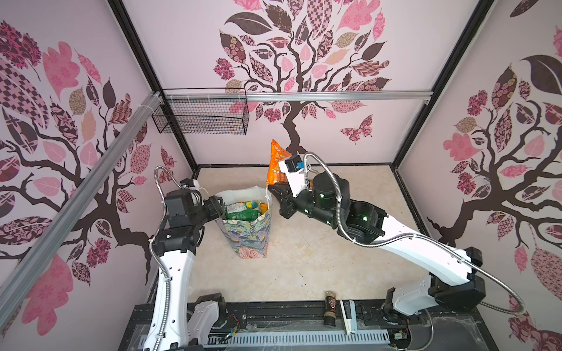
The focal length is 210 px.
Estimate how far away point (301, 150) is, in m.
1.208
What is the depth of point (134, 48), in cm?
76.3
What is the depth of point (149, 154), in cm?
86.5
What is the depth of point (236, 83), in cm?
91.2
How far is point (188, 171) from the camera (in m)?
1.215
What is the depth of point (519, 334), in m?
0.632
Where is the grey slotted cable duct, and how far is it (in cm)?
(288, 338), 71.3 cm
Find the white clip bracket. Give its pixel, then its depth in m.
(351, 326), 0.709 m
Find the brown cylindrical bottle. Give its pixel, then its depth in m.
(330, 315), 0.732 m
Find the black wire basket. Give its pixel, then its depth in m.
(193, 110), 0.961 m
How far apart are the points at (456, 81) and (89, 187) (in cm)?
131.7
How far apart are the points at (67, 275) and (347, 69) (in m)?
1.129
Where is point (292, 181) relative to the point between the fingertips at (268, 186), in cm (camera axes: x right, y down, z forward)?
6.2, -1.1, -9.2
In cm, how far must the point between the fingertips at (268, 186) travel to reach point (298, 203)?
11.7
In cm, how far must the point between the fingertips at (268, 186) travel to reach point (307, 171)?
15.1
